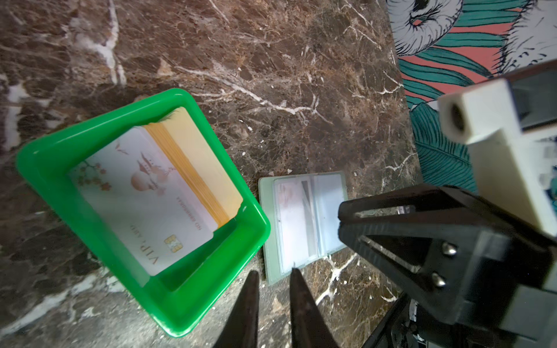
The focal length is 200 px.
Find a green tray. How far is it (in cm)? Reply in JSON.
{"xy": [211, 301], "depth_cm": 13.5}
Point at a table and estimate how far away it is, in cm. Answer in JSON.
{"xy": [301, 90], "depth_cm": 28.2}
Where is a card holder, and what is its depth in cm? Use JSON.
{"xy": [301, 217], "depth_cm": 23.7}
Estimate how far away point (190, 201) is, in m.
0.139
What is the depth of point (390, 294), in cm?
35.1
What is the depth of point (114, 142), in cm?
12.4
